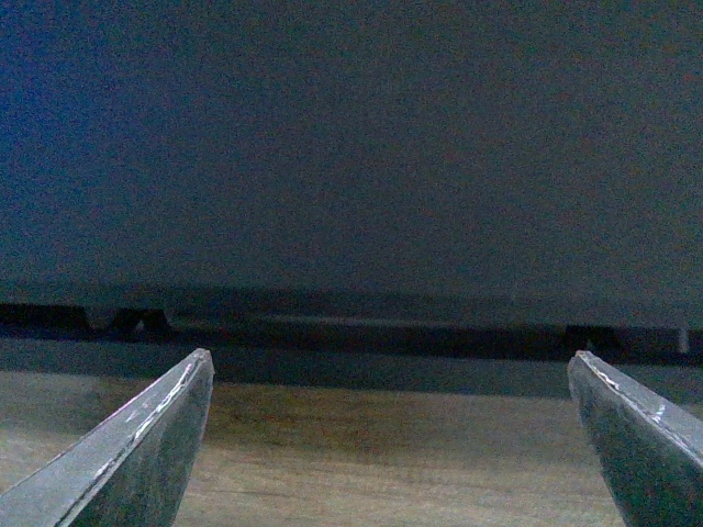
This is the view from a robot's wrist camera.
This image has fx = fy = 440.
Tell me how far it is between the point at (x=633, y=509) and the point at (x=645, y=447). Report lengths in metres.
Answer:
0.014 meters
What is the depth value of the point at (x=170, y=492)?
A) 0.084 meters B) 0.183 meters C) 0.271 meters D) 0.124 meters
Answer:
A
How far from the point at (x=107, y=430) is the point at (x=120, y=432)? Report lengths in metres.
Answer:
0.002 meters
